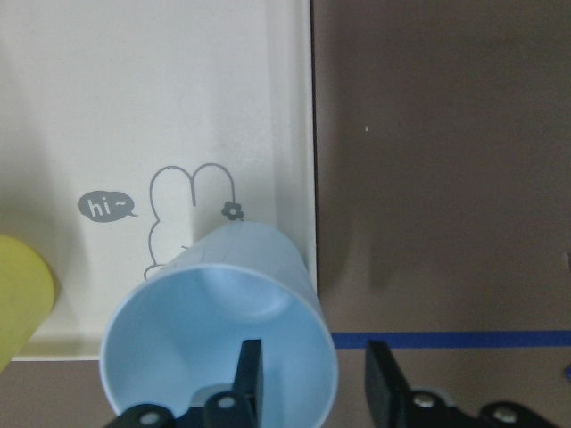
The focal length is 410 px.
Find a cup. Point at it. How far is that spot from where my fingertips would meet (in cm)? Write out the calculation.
Where the fingertips would meet: pixel (319, 364), depth ≈ 16.0 cm
Cup: pixel (238, 285), depth ≈ 21.2 cm
Forward = object depth − fingertip depth = 21.2 − 16.0 = 5.2 cm
Right of the fingertips ≈ -3.8 cm
Down from the fingertips ≈ -2.2 cm
Total distance = √(forward² + right² + down²) = √(5.2² + (-3.8)² + (-2.2)²) = 6.8 cm
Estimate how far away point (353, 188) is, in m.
0.20
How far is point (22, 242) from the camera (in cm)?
21.1
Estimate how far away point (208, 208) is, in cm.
20.4
